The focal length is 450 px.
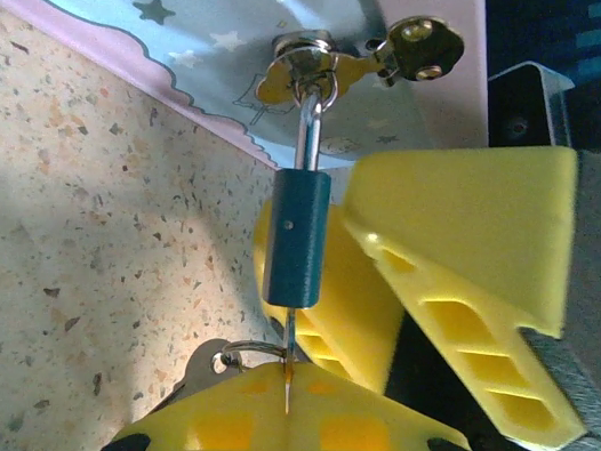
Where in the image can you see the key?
[289, 347]

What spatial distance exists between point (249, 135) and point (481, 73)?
0.215 feet

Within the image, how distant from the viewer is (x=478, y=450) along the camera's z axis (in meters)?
0.118

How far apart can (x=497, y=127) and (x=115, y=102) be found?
127mm

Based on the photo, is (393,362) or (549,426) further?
(393,362)

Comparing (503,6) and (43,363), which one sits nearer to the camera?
(43,363)

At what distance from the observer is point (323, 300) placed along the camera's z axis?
0.366ft

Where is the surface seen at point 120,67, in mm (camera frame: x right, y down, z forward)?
(-39, -34, 94)

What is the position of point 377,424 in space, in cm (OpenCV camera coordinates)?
(1.2, 3.1, 7.0)

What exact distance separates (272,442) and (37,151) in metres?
0.064

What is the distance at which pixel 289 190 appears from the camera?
81mm

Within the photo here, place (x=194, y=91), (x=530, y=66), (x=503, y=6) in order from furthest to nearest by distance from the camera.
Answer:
(x=503, y=6)
(x=530, y=66)
(x=194, y=91)

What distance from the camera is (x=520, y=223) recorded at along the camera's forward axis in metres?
0.072

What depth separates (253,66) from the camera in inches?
3.62

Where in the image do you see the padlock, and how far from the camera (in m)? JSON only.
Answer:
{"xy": [295, 240], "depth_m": 0.081}

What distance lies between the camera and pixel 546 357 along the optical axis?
0.070m

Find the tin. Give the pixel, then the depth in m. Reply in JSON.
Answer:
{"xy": [202, 22], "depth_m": 0.079}

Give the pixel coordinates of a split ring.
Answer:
[241,353]

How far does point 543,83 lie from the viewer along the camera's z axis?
0.148 meters

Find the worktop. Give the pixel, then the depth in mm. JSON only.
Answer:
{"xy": [54, 240], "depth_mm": 80}

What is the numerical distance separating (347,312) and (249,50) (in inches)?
2.65

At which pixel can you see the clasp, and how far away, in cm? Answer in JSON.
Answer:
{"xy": [304, 62], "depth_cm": 8.4}

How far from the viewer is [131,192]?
3.91 inches
